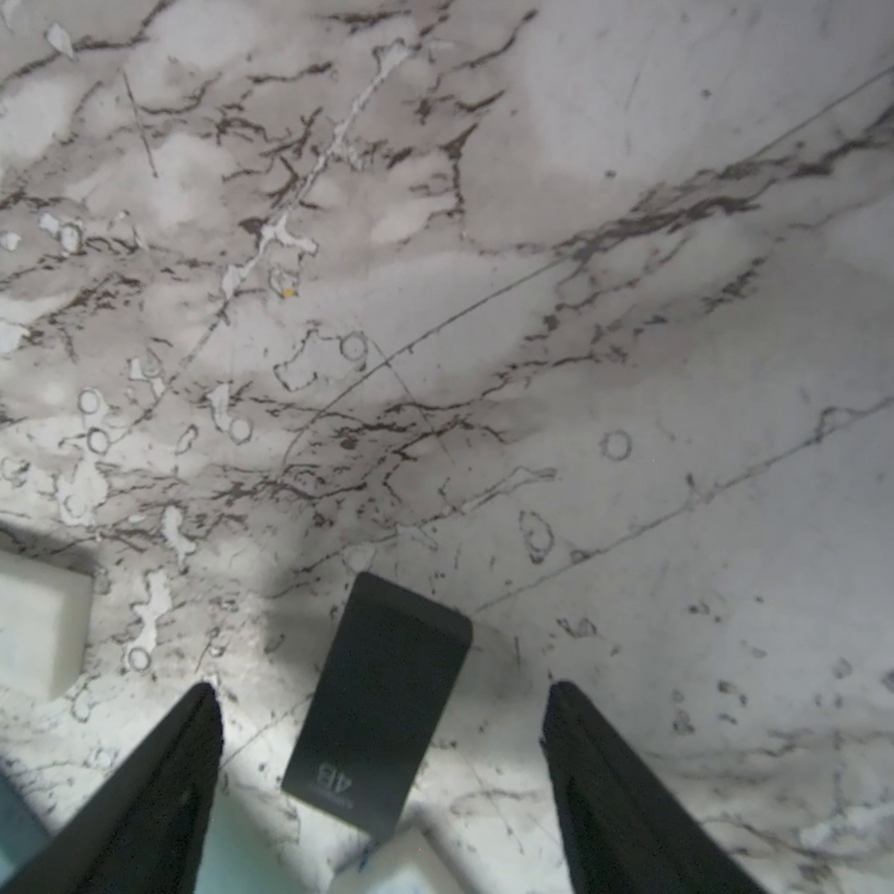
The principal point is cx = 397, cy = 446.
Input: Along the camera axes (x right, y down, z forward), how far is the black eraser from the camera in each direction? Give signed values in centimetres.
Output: (-0.2, 5.0, 10.0)
